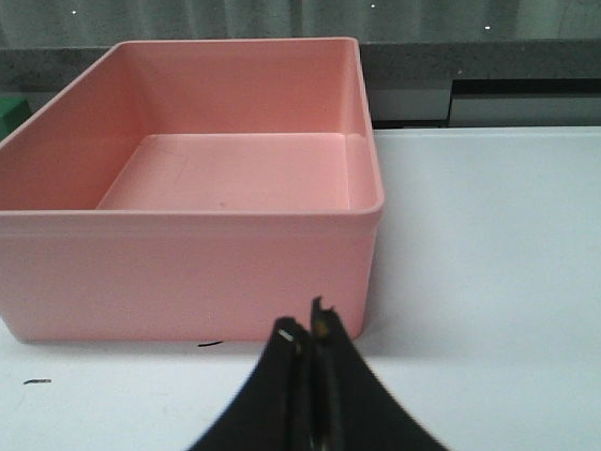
Where along the depth axis is the point at (15, 96), counting from the camera? (Unit: m)
=> 0.549
Camera-to-point at (459, 163) range? (Unit: m)
=> 0.511
What's the z-distance of the point at (573, 359) from the camera? (Unit: m)
=> 0.314
please estimate depth for the point at (437, 101)
(Unit: m)
=> 0.575
The point at (162, 221) — depth? (Unit: m)
=> 0.268
